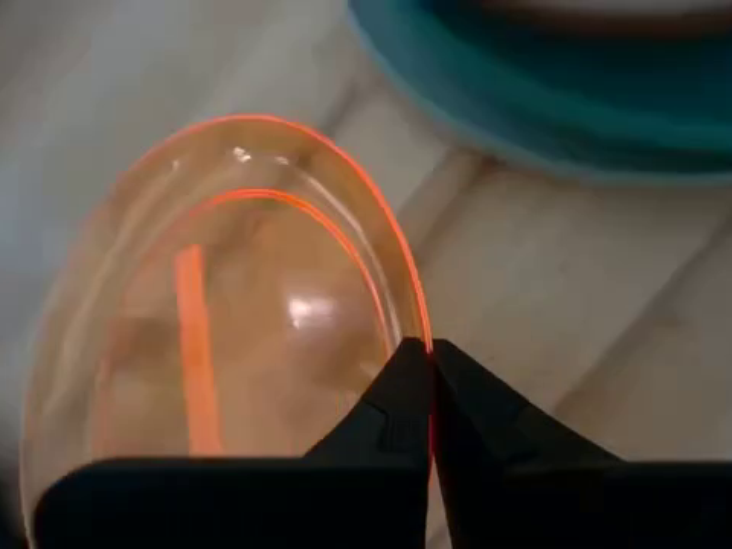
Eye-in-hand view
From where this photo was taken, how far away is the small translucent orange plate seen at <202, 305> (centimeters)? ~18.5 cm.
How much further from the lens than point <680, 395> is point <371, 105> (centimeters)? ~3.9 cm.
Compute the depth of point <653, 168> in camera coordinates. Use centimeters. ~14.9 cm.
